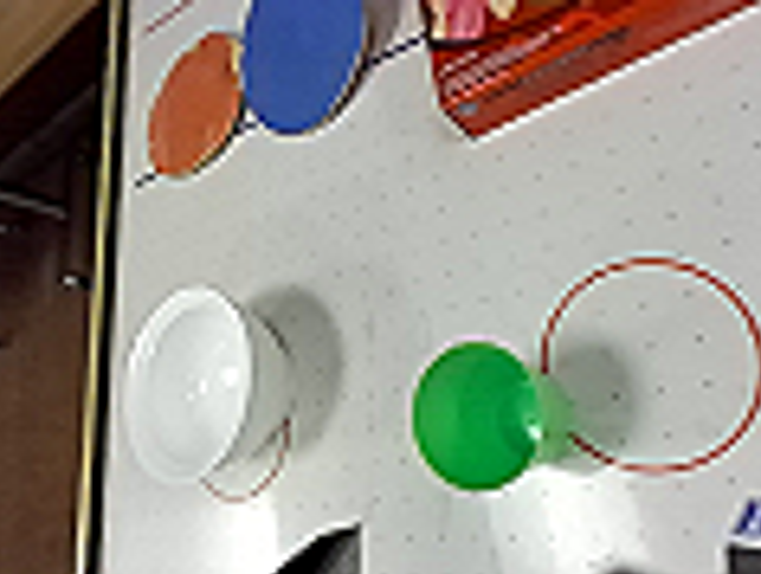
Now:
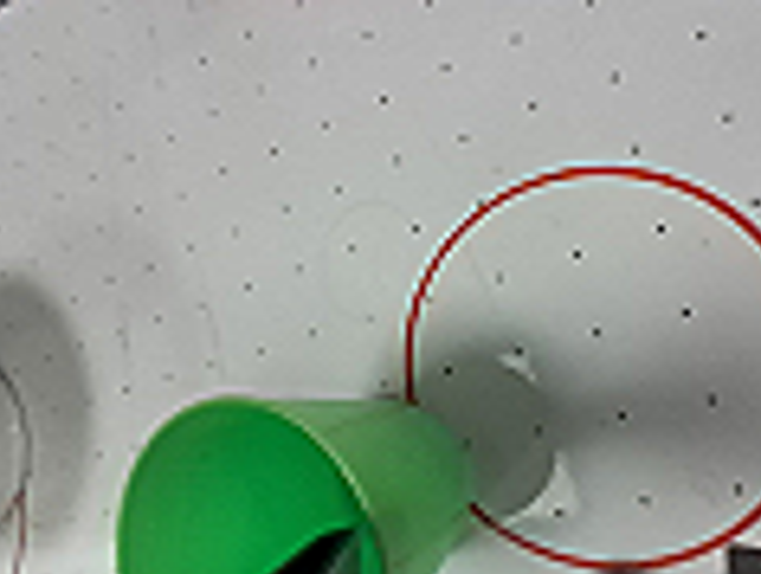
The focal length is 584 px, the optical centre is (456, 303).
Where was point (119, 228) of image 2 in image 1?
[374, 267]
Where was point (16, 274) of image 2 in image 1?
[301, 287]
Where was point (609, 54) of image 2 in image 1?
[669, 203]
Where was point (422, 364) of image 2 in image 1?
[554, 356]
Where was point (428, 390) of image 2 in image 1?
[554, 371]
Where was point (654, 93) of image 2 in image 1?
[691, 225]
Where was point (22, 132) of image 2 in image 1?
[316, 205]
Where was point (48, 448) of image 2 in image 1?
[310, 393]
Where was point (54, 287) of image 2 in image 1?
[326, 297]
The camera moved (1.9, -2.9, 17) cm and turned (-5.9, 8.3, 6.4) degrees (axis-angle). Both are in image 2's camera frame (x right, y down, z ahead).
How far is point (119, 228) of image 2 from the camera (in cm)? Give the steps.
In image 1: (374, 267)
Lens distortion: small
Without the rotation = (374, 267) rotated by (5.9, -8.3, -6.4) degrees = (277, 219)
Shift in x = 277 - 119 = 158 px
Pixels from centre = 277 - 456 = -179 px
Depth = (focal length × move right - pixels from centre × move ahead) / shift = (584 × 1.9 - (-179) × 17) / 158 = (1109.6 - (-3043)) / 158 = 4152.6 / 158 = 26.3 cm
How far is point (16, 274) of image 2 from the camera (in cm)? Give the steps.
In image 1: (301, 287)
Lens distortion: small
Without the rotation = (301, 287) rotated by (5.9, -8.3, -6.4) degrees = (200, 247)
Shift in x = 200 - 16 = 184 px
Pixels from centre = 200 - 456 = -256 px
Depth = (focal length × move right - pixels from centre × move ahead) / shift = (584 × 1.9 - (-256) × 17) / 184 = (1109.6 - (-4352)) / 184 = 5461.6 / 184 = 29.7 cm
